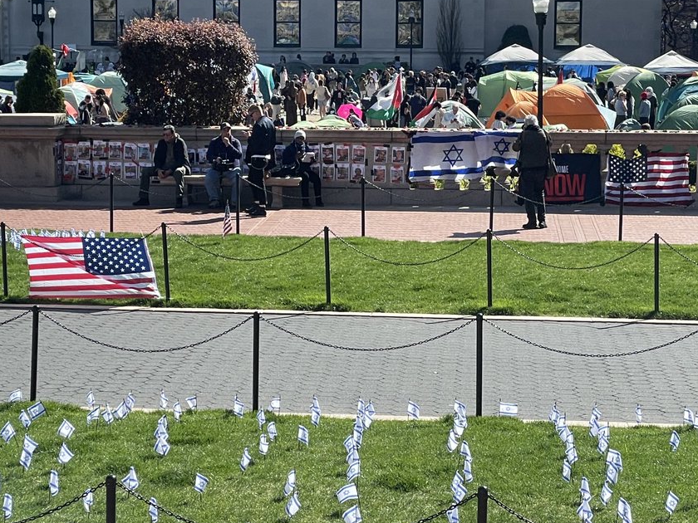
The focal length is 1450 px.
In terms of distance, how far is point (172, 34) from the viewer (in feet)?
87.0

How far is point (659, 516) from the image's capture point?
9.09m

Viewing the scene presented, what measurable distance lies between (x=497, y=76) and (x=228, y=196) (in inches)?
872

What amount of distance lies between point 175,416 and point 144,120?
16.4 m

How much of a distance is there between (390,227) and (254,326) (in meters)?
11.0

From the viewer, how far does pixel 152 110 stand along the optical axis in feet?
88.4

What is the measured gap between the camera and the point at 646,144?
25.2m

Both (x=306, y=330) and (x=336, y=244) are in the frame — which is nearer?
(x=306, y=330)

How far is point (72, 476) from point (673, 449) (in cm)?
426

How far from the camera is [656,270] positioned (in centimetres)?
1587

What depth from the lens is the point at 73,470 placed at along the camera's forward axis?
985 centimetres

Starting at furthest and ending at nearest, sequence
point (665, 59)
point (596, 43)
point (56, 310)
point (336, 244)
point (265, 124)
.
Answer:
point (596, 43) → point (665, 59) → point (265, 124) → point (336, 244) → point (56, 310)

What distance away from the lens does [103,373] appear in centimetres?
1296

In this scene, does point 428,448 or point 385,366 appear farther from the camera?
point 385,366

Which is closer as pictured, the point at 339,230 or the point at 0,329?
the point at 0,329

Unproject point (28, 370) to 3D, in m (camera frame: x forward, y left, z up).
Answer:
(13.02, 2.89, -0.99)

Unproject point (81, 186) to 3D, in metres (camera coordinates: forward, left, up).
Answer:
(25.92, 4.80, 1.35)

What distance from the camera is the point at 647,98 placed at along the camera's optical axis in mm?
40884

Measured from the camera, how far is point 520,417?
37.7 ft

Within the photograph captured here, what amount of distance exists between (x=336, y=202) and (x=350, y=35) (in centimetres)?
4790

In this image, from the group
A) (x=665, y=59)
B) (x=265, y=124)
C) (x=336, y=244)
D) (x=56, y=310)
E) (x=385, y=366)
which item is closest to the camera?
(x=385, y=366)

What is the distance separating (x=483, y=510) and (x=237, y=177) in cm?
1674

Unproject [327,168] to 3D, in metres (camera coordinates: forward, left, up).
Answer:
(25.49, 0.37, 1.64)
